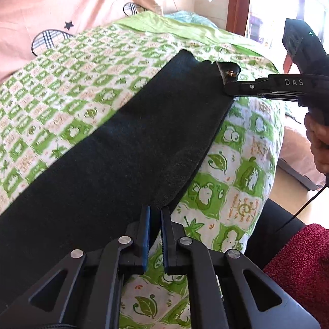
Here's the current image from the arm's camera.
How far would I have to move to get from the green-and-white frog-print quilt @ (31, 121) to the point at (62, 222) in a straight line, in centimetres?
21.8 centimetres
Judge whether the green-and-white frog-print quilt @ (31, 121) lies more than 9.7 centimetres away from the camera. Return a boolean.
true
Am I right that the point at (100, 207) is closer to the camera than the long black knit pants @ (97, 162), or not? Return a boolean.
true
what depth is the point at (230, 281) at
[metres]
0.050 metres
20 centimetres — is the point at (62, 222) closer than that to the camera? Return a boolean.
true
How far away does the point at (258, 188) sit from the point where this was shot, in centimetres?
15.4 centimetres
